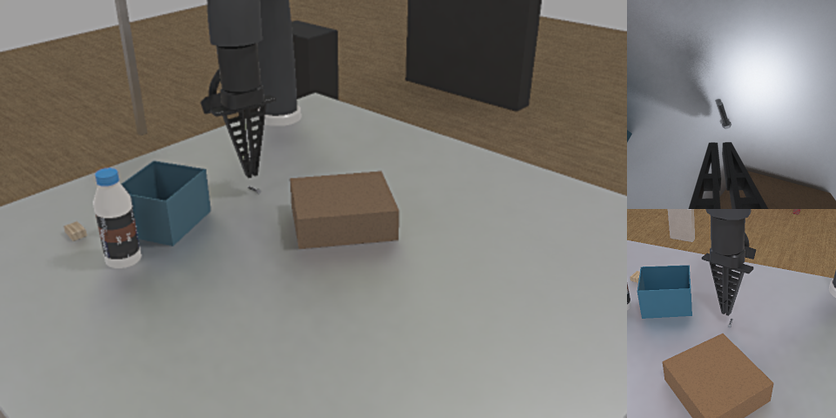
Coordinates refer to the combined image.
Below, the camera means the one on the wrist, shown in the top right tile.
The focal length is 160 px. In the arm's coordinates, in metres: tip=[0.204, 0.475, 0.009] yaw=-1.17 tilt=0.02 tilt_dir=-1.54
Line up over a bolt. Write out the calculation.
Bolt: pixel (724, 116)
Spot straight below the gripper: (715, 121)
Error right in the picture ≈ 0.007 m
Error up in the picture ≈ 0.009 m
Picture right, in the arm's axes = (cos(yaw), sin(yaw)) = (cos(-1.17), sin(-1.17)) = (0.390, -0.921)
Picture up, in the arm's axes = (-sin(yaw), cos(yaw)) = (0.921, 0.390)
Move = error right × picture right + error up × picture up = 0.007 × (0.390, -0.921) + 0.009 × (0.921, 0.390) = (0.011, -0.003) m
Goal = tip + move = (0.204, 0.475) + (0.011, -0.003) = (0.215, 0.472) m
Distance to move = √(0.011² + (-0.003)²) = 0.011 m
Lined up before moving (within 0.02 m)? 0.011 < 0.02, so yes
